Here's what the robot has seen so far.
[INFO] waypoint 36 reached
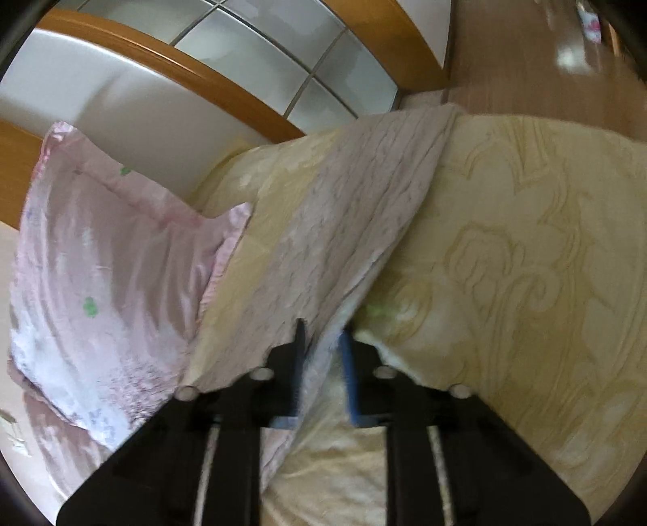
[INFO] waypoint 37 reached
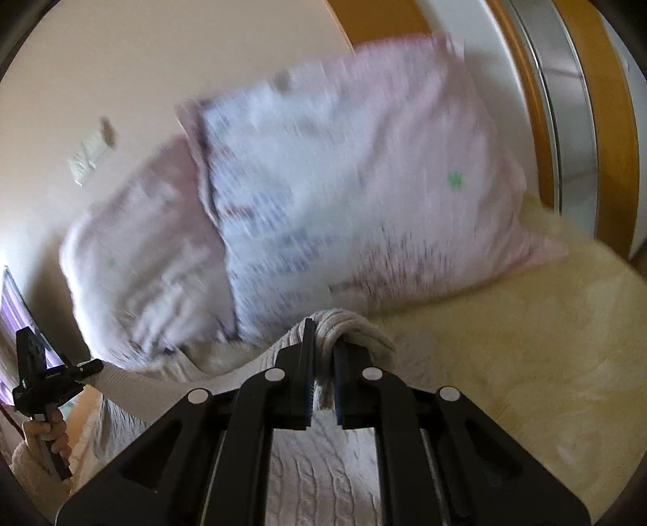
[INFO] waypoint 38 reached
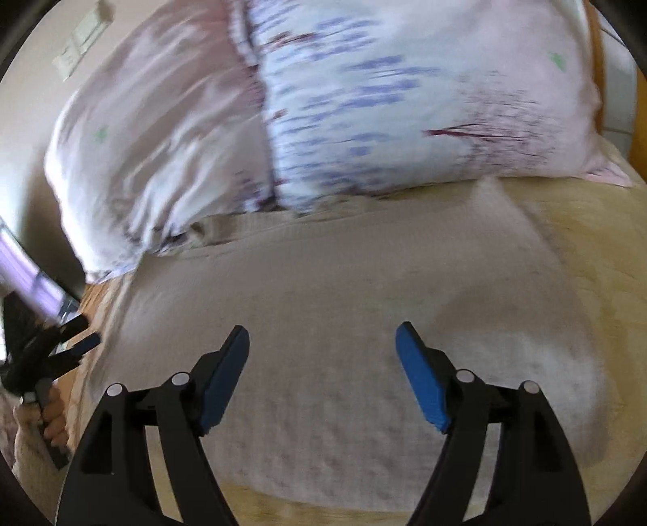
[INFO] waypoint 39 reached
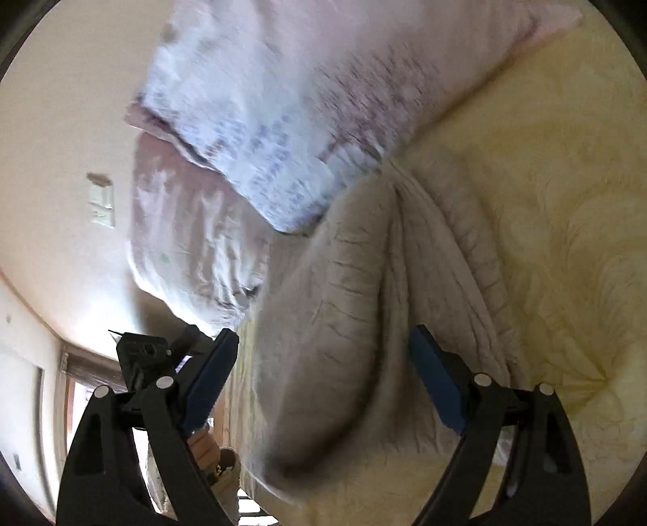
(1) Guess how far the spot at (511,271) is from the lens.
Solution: About 0.111 m.
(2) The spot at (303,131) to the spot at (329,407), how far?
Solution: About 0.211 m.
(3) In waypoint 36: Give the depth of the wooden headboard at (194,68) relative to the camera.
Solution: About 0.295 m.
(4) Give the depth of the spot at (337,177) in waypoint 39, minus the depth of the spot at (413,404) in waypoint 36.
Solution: 0.168 m.
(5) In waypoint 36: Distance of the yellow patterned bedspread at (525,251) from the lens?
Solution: About 0.075 m.
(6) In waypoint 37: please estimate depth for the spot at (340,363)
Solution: About 0.088 m.
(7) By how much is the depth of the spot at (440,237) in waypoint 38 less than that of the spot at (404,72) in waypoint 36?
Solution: 0.762 m.
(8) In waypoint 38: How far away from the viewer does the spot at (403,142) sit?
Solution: About 0.174 m.
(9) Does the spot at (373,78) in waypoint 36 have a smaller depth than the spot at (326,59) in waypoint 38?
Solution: No.
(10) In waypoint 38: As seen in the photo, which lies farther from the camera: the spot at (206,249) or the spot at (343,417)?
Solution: The spot at (206,249).
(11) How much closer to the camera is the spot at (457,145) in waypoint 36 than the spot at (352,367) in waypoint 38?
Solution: 0.030 m.
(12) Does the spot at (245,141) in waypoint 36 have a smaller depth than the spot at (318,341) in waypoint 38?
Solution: No.
